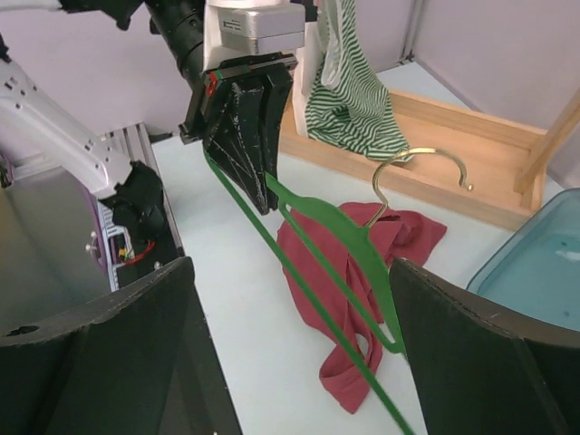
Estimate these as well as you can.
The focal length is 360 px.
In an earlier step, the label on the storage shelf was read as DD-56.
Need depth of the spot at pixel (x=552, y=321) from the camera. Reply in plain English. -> The camera is 52.6 centimetres from the spot at pixel (x=552, y=321).
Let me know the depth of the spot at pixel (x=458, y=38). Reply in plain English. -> 81.2 centimetres, roughly.
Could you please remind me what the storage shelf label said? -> The storage shelf label said DD-56.
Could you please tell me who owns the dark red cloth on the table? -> I can't tell who owns the dark red cloth from this photo.
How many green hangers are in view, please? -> There is one green hanger in view.
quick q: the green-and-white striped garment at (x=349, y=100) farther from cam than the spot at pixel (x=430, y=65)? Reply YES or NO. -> NO.
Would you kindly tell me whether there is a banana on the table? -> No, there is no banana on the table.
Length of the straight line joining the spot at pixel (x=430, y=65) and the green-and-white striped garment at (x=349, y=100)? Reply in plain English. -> approx 51.1 centimetres
